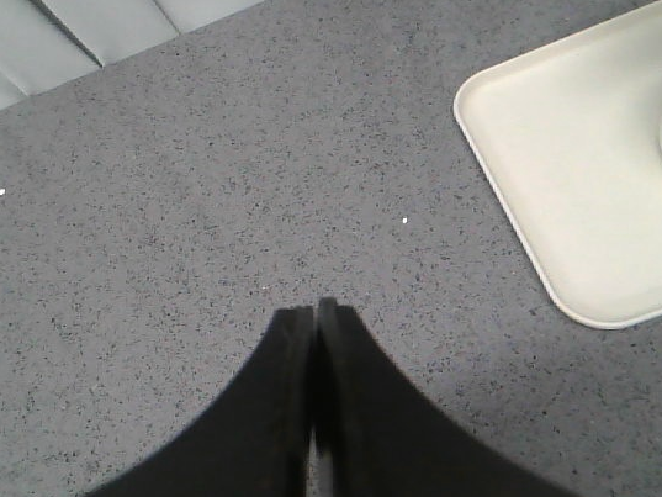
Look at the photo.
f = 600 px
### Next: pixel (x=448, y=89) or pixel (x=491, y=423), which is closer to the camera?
pixel (x=491, y=423)

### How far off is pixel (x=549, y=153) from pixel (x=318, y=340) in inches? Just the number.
14.6

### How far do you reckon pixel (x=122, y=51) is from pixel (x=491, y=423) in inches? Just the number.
19.4

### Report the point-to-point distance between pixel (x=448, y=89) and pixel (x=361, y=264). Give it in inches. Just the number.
6.5

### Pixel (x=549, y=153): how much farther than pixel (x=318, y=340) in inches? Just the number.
12.8

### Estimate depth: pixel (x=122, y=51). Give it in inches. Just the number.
23.7

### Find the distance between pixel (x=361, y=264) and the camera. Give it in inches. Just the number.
17.1

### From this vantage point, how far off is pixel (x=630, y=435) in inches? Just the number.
13.5

